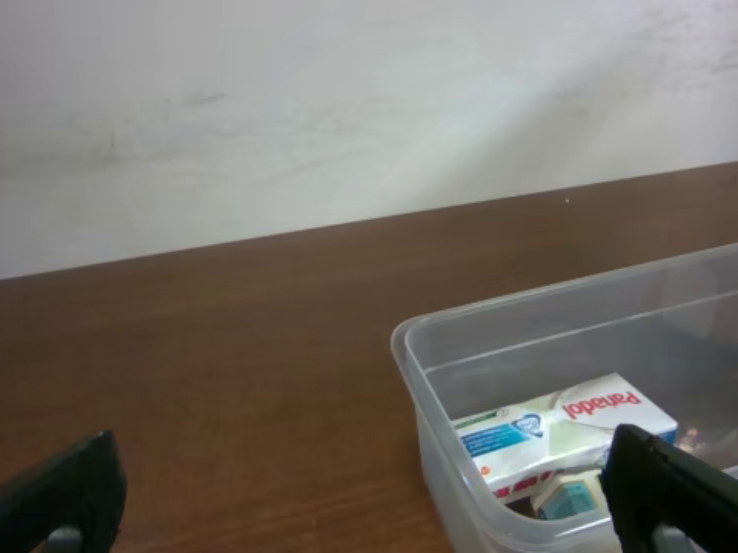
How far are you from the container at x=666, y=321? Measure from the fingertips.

281 millimeters.

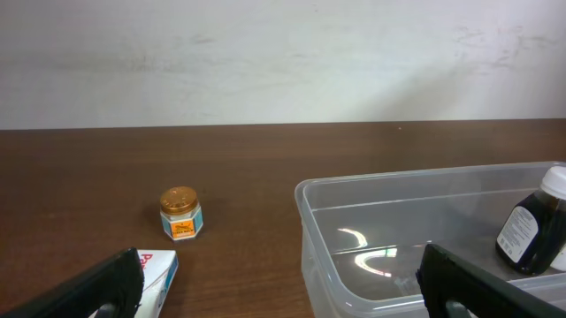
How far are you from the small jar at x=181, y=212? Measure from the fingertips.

237 millimeters.

